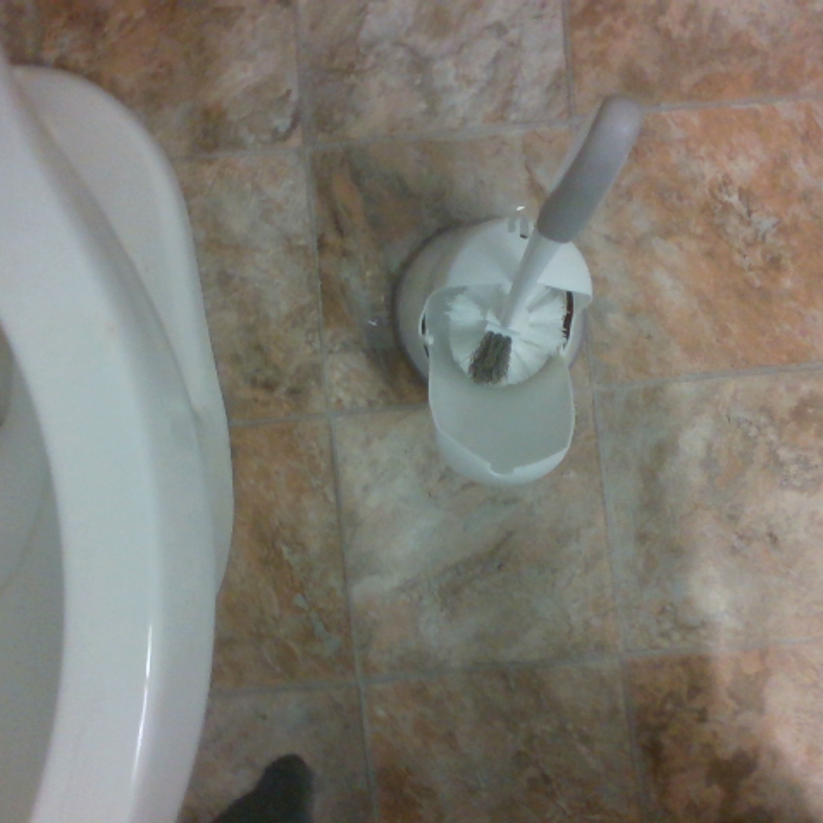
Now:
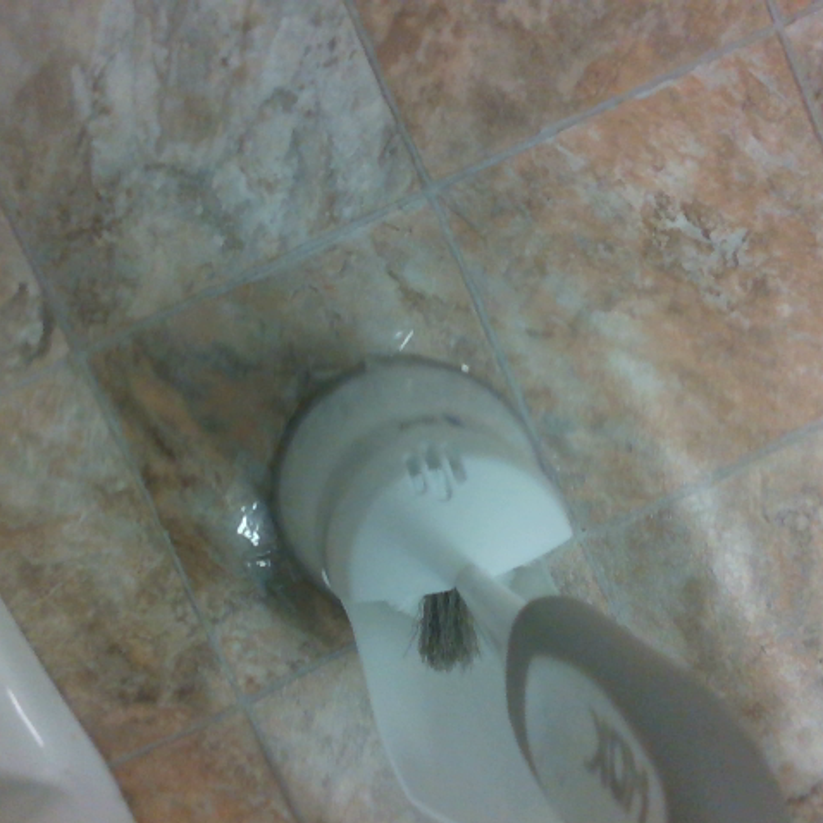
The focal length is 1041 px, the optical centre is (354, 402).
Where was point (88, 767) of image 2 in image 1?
[215, 413]
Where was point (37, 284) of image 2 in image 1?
[297, 94]
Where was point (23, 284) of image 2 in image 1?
[289, 91]
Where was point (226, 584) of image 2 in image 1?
[346, 330]
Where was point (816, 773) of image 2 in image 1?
[708, 613]
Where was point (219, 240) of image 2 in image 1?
[423, 105]
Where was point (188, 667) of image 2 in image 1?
[302, 376]
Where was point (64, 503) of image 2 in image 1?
[262, 240]
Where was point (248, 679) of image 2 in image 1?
[338, 399]
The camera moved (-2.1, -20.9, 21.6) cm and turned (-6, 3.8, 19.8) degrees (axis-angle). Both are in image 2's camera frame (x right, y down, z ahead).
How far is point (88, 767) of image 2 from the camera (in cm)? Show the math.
Same point in image 1: (215, 413)
Lens distortion: small
Corrected for the turn = (215, 413) rotated by (6, -3.8, -19.8) degrees = (138, 364)
Parallax in y = 364 - 767 = -403 px
Pixels from centre = 364 - 402 = -38 px
Depth = (focal length × move down - pixels from centre × move ahead) / parallax = (1041 × (-20.9) - (-38) × 21.6) / (-403) = (-21756.9 - (-820.8)) / (-403) = -20936.1 / (-403) = 52.0 cm
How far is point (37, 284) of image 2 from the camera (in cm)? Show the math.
Same point in image 1: (297, 94)
Lens distortion: small
Corrected for the turn = (297, 94) rotated by (6, -3.8, -19.8) degrees = (100, 22)
Parallax in y = 22 - 284 = -262 px
Pixels from centre = 22 - 402 = -380 px
Depth = (focal length × move down - pixels from centre × move ahead) / parallax = (1041 × (-20.9) - (-380) × 21.6) / (-262) = (-21756.9 - (-8208)) / (-262) = -13548.9 / (-262) = 51.7 cm
